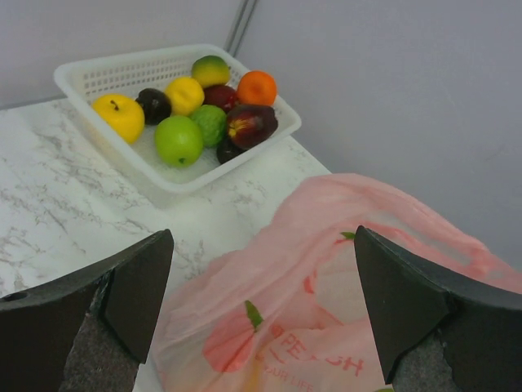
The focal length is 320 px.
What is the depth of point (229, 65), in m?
0.650
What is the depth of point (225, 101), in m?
0.607
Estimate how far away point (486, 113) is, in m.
0.584
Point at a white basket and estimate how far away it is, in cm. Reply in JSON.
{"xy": [124, 73], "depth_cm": 52.3}
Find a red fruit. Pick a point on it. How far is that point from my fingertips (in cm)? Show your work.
Where the fingertips would meet: pixel (262, 237), depth ≈ 14.9 cm
Red fruit: pixel (222, 97), depth ≈ 60.8 cm
Forward = object depth − fingertip depth = 60.8 − 14.9 = 45.9 cm
Right of the fingertips ≈ -8.1 cm
Down from the fingertips ≈ -20.8 cm
Straight-line distance = √(forward² + right² + down²) = √(45.9² + (-8.1)² + (-20.8)²) = 51.0 cm
